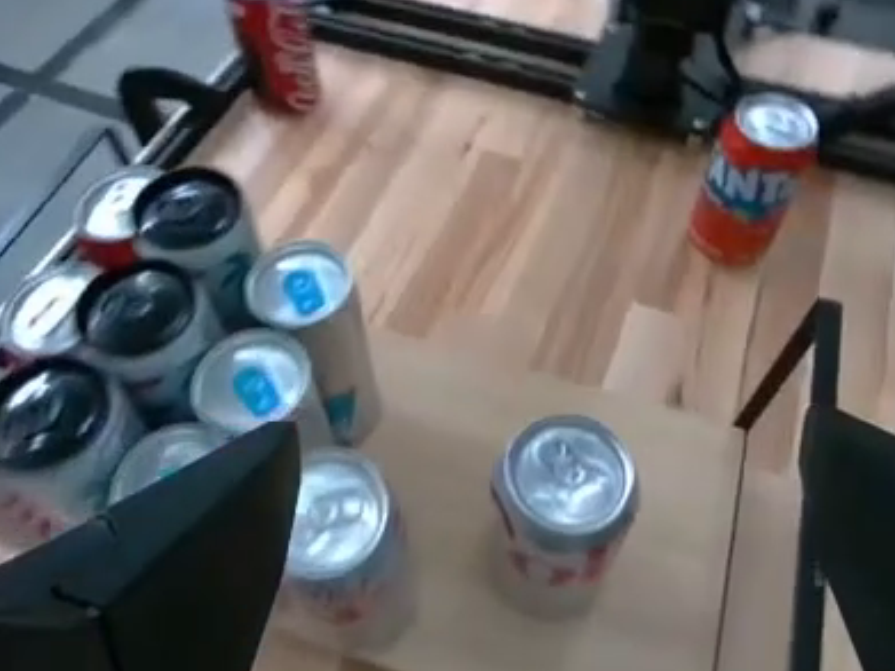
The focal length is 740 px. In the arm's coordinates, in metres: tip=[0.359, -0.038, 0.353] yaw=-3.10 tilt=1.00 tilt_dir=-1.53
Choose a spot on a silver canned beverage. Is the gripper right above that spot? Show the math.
Silver canned beverage: at (252, 388)
Spot straight below the gripper: below the picture
Error right in the picture ≈ -0.102 m
Error up in the picture ≈ 0.126 m
Picture right, in the arm's axes = (cos(yaw), sin(yaw)) = (cos(-3.10), sin(-3.10)) = (-0.999, -0.042)
Picture up, in the arm's axes = (-sin(yaw), cos(yaw)) = (0.042, -0.999)
Move = error right · picture right + error up · picture up = -0.102 · (-0.999, -0.042) + 0.126 · (0.042, -0.999) = (0.107, -0.122) m
Target = tip + move = (0.359, -0.038) + (0.107, -0.122) = (0.466, -0.160) m
Length of the move = √(0.107² + (-0.122)²) = 0.162 m
Lined up (within 0.02 m)? 0.162 ≥ 0.02, so no
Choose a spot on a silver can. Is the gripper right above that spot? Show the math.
Silver can: at (568, 470)
Spot straight below the gripper: below the picture
Error right in the picture ≈ 0.037 m
Error up in the picture ≈ 0.093 m
Picture right, in the arm's axes = (cos(yaw), sin(yaw)) = (cos(-3.10), sin(-3.10)) = (-0.999, -0.042)
Picture up, in the arm's axes = (-sin(yaw), cos(yaw)) = (0.042, -0.999)
Move = error right · picture right + error up · picture up = 0.037 · (-0.999, -0.042) + 0.093 · (0.042, -0.999) = (-0.033, -0.094) m
Target = tip + move = (0.359, -0.038) + (-0.033, -0.094) = (0.326, -0.132) m
Length of the move = √((-0.033)² + (-0.094)²) = 0.100 m
Lined up (within 0.02 m)? 0.100 ≥ 0.02, so no
